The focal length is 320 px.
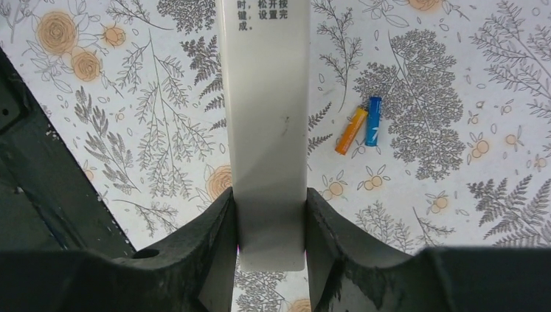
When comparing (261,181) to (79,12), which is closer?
(261,181)

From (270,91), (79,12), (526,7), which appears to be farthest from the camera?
(79,12)

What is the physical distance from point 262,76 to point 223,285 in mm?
68

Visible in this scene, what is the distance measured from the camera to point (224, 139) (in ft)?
0.96

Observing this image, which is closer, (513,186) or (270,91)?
(270,91)

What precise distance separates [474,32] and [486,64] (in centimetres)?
2.9

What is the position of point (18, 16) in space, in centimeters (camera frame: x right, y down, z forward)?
(-24.2, -13.1, 29.5)

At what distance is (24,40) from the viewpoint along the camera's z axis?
29.7 cm

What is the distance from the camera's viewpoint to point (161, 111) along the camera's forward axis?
0.29m

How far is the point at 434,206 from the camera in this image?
287 millimetres

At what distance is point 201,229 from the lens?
3.65 inches

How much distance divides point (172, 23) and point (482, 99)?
28.1cm

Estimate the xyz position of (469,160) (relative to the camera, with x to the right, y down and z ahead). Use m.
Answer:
(0.171, 0.004, 0.281)

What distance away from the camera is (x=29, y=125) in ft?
1.00

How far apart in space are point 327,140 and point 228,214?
0.19 m

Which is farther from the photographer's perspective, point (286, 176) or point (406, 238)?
point (406, 238)

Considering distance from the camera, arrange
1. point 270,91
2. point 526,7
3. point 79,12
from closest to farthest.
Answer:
point 270,91 < point 526,7 < point 79,12

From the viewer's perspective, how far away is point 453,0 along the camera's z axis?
0.27 metres

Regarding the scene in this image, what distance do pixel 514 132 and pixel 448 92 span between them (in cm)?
6.7

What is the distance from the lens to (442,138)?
281 mm

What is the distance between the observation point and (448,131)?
0.918 feet

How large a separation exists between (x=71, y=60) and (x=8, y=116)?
0.263ft

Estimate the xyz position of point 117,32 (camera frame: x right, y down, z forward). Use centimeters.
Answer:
(-14.6, -11.3, 29.0)
